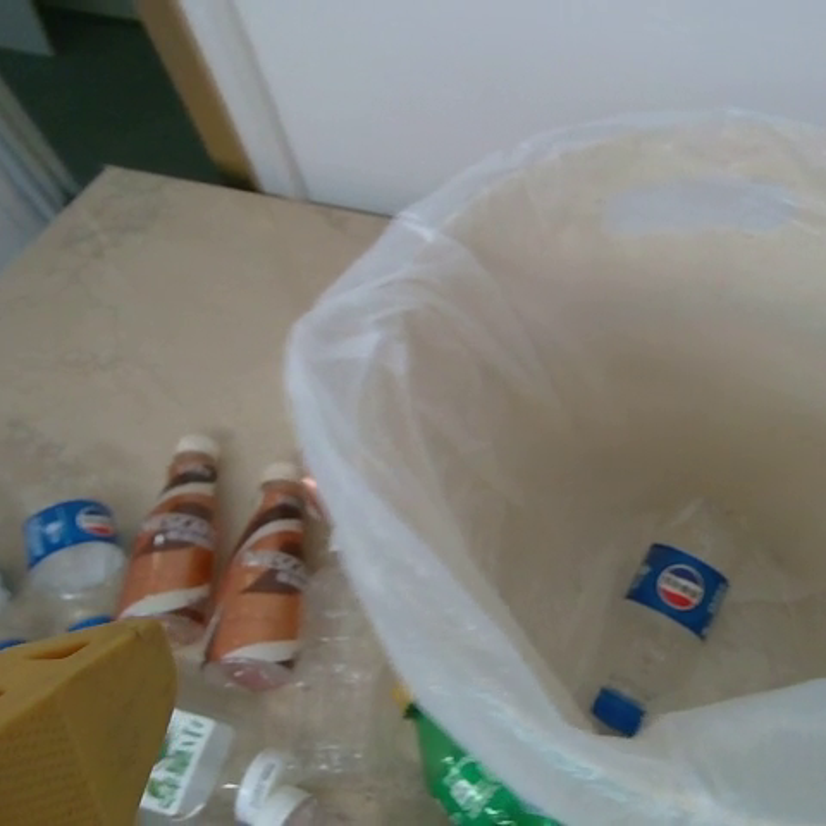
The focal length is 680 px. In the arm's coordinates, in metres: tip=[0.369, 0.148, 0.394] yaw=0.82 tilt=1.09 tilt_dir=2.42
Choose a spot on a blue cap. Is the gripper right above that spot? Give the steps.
Blue cap: at (615, 709)
Going straight down, the gripper lands at: (531, 749)
Gap right in the picture ≈ 0.043 m
Gap up in the picture ≈ 0.064 m
Picture right, in the arm's axes = (cos(yaw), sin(yaw)) = (cos(0.82), sin(0.82)) = (0.682, 0.731)
Picture up, in the arm's axes = (-sin(yaw), cos(yaw)) = (-0.731, 0.682)
Move = gap right * picture right + gap up * picture up = 0.043 * (0.682, 0.731) + 0.064 * (-0.731, 0.682) = (-0.017, 0.075) m
Goal = tip + move = (0.369, 0.148) + (-0.017, 0.075) = (0.352, 0.223) m
Distance to move = sqrt((-0.017)^2 + 0.075^2) = 0.077 m
Lined up (within 0.02 m)? 0.077 >= 0.02, so no
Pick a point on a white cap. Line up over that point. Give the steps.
White cap: at (286, 801)
Going straight down, the gripper lands at: (531, 749)
Gap right in the picture ≈ -0.147 m
Gap up in the picture ≈ 0.014 m (measured parallel to the ground, though from here the point appears below the landing spot)
Picture right, in the arm's axes = (cos(yaw), sin(yaw)) = (cos(0.82), sin(0.82)) = (0.682, 0.731)
Picture up, in the arm's axes = (-sin(yaw), cos(yaw)) = (-0.731, 0.682)
Move = gap right * picture right + gap up * picture up = -0.147 * (0.682, 0.731) + 0.014 * (-0.731, 0.682) = (-0.110, -0.098) m
Goal = tip + move = (0.369, 0.148) + (-0.110, -0.098) = (0.259, 0.050) m
Distance to move = sqrt((-0.110)^2 + (-0.098)^2) = 0.147 m
Lined up already (within 0.02 m)? 0.147 >= 0.02, so no
